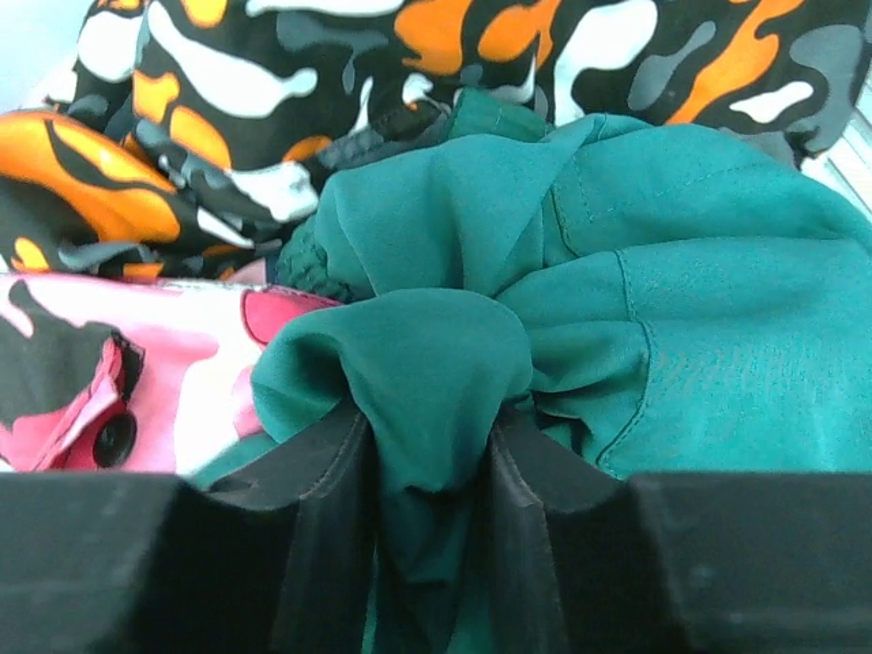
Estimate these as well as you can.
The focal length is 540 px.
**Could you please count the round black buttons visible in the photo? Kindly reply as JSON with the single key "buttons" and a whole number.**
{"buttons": 1}

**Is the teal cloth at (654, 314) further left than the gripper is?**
No

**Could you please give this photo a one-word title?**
Fabric

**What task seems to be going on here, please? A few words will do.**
Picking up a garment

